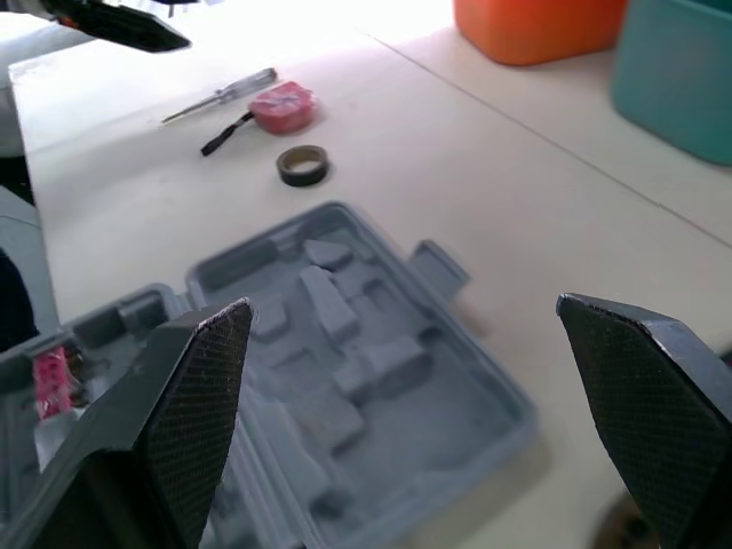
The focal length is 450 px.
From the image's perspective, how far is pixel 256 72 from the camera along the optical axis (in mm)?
475

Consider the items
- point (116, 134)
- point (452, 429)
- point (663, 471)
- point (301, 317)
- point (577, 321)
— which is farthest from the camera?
point (116, 134)

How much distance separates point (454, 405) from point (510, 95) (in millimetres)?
316

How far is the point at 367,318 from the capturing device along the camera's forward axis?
26.2 cm

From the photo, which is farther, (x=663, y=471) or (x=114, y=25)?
(x=114, y=25)

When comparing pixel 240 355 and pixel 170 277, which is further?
pixel 170 277

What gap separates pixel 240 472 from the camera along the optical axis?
20.1 centimetres

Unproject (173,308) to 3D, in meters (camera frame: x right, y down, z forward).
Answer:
(-0.115, 0.020, 0.267)

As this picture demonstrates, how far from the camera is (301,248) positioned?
30.3 centimetres

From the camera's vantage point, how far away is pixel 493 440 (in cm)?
20.7

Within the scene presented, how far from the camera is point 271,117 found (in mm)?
403

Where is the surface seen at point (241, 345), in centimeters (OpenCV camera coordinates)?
(-2.7, 1.5, 9.6)

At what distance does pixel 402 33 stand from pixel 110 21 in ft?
1.01

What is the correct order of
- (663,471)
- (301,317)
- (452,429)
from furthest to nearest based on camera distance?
(301,317), (452,429), (663,471)

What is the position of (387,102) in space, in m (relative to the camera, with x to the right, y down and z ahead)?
(0.020, -0.165, 0.428)

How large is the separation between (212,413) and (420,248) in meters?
0.20

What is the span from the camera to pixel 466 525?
0.625ft

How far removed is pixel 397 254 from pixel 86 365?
7.80 inches

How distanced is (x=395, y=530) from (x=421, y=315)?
0.371 feet

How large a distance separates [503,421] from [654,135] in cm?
28.8

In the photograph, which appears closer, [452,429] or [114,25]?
[452,429]

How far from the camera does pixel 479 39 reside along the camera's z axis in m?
0.46

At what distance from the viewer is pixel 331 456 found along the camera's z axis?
8.41 inches
